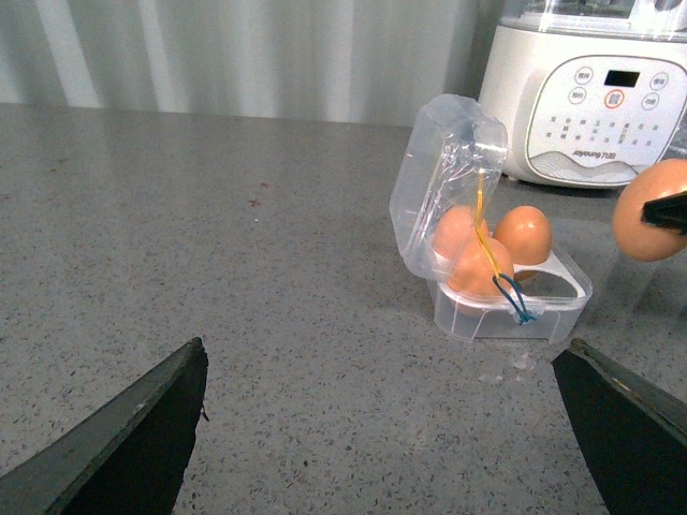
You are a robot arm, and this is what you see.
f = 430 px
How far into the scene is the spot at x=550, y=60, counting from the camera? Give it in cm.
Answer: 43.5 cm
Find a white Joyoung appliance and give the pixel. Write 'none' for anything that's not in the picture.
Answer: x=592, y=97
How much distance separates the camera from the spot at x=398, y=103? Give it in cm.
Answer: 71.6 cm
